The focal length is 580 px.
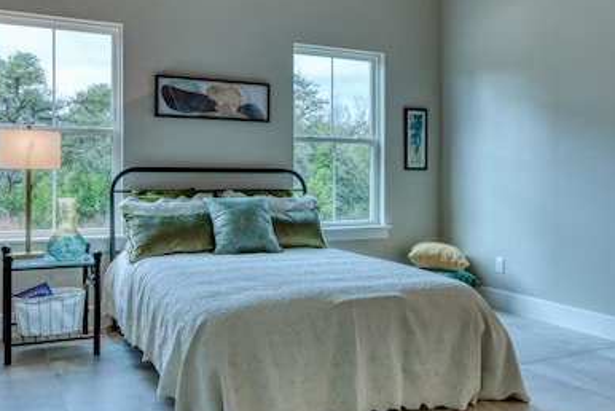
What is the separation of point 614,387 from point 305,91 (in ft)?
9.91

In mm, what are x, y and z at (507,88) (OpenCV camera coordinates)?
(1667, -998, 5022)

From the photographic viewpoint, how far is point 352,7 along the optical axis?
513 cm

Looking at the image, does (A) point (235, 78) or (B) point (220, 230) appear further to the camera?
(A) point (235, 78)

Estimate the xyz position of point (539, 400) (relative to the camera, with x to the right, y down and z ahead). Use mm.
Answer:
(1160, 980, 3189)

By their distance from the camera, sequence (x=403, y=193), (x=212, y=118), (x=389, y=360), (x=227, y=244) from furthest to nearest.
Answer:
(x=403, y=193)
(x=212, y=118)
(x=227, y=244)
(x=389, y=360)

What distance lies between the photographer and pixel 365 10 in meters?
5.21

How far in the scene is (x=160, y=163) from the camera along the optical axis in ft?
14.0

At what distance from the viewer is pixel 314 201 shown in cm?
446

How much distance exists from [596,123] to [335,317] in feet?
9.16

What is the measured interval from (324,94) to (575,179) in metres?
2.07

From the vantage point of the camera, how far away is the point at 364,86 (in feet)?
17.6

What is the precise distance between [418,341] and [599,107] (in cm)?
251

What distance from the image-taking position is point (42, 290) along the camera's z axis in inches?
139

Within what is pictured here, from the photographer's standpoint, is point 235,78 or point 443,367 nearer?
point 443,367

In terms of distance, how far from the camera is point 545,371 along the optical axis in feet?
12.0

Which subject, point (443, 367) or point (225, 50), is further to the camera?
point (225, 50)

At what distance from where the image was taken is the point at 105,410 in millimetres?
2783

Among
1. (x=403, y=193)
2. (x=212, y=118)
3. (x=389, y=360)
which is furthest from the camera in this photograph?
(x=403, y=193)

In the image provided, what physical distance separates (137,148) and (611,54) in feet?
11.3

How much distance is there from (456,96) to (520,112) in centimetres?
74

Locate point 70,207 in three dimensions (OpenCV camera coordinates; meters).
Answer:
(-1.61, 0.02, 3.79)

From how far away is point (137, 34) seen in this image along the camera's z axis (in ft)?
13.4
